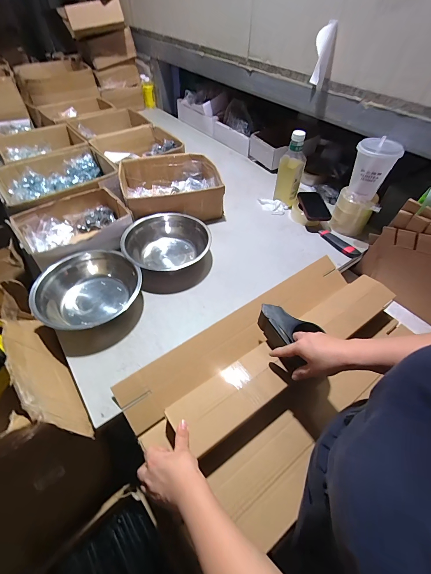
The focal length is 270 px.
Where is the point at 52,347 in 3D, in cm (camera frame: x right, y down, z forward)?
(-38.1, 14.1, 63.9)

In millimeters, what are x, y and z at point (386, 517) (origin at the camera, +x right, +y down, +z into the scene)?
(130, 176, 208)

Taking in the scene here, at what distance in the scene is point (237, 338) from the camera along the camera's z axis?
663mm

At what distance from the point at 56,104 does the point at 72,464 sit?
1.628 metres

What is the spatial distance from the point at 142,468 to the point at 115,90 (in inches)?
76.59

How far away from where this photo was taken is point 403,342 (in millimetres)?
435

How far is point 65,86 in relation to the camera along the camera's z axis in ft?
4.652

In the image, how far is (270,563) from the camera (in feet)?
1.043

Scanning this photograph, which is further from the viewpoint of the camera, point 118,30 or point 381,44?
point 118,30

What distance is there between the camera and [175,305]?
0.712m

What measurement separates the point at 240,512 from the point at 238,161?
4.316 ft

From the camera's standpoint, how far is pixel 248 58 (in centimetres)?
107.8

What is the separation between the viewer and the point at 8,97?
1.323m

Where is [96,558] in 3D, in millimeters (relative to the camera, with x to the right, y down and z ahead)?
(-258, 592, 594)

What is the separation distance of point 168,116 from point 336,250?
4.651 ft

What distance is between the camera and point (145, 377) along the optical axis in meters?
0.570

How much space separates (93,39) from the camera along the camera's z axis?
1512 mm

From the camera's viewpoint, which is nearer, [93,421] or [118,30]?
[93,421]

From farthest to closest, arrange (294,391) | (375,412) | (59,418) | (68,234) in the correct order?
(68,234) → (294,391) → (59,418) → (375,412)

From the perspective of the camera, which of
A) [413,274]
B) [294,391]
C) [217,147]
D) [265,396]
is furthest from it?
[217,147]

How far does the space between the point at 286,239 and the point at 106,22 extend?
5.184ft

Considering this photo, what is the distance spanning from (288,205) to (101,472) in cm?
101.1

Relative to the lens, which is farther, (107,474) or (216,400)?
(107,474)
